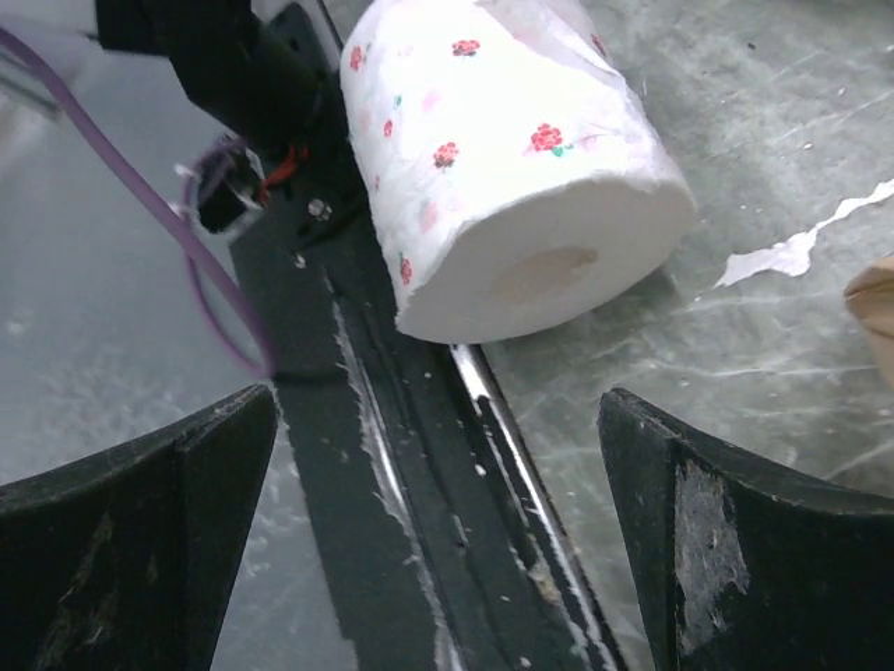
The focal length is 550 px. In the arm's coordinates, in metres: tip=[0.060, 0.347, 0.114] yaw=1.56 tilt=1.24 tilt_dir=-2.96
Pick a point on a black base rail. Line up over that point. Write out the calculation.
Black base rail: at (362, 420)
Going straight down, the gripper lands at: (565, 435)
Gap right in the image: about -0.104 m
Gap up in the image: about 0.013 m
Image right, in the arm's axes = (cos(yaw), sin(yaw)) = (cos(1.56), sin(1.56)) = (0.011, 1.000)
Image up, in the arm's axes = (-sin(yaw), cos(yaw)) = (-1.000, 0.011)
Move = gap right * image right + gap up * image up = -0.104 * (0.011, 1.000) + 0.013 * (-1.000, 0.011) = (-0.014, -0.104) m
Target = tip + move = (0.060, 0.347) + (-0.014, -0.104) = (0.046, 0.243) m
Distance to move = sqrt((-0.014)^2 + (-0.104)^2) = 0.105 m
Lined up already (within 0.02 m)? 0.105 >= 0.02, so no
